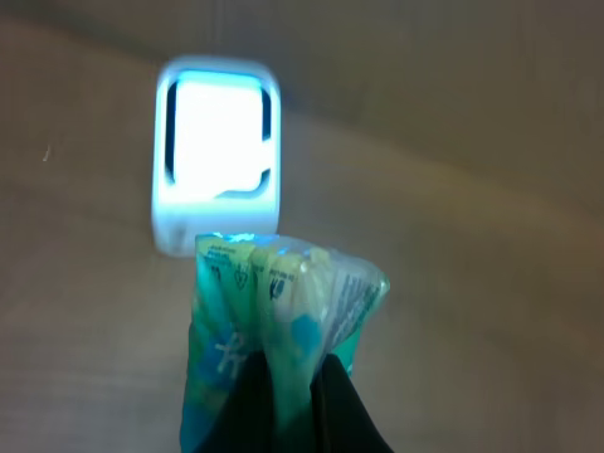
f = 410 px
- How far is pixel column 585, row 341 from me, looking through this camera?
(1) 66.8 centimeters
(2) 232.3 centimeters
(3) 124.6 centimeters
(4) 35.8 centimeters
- 4
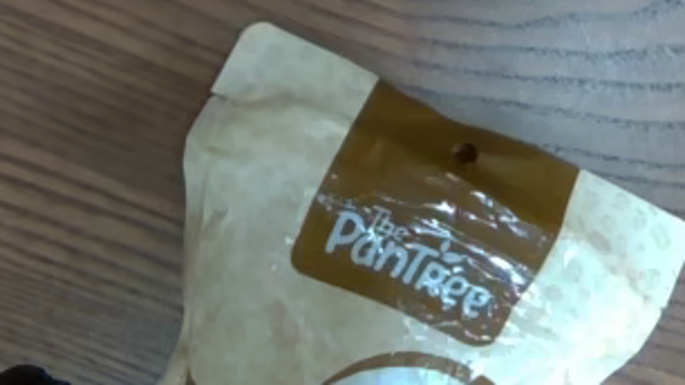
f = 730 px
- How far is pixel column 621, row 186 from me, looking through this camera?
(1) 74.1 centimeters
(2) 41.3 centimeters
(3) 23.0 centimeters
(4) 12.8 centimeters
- 3
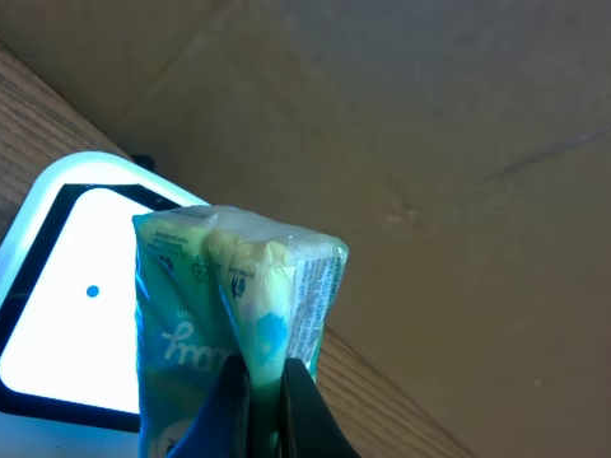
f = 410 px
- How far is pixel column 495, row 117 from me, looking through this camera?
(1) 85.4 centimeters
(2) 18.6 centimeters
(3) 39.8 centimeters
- 2
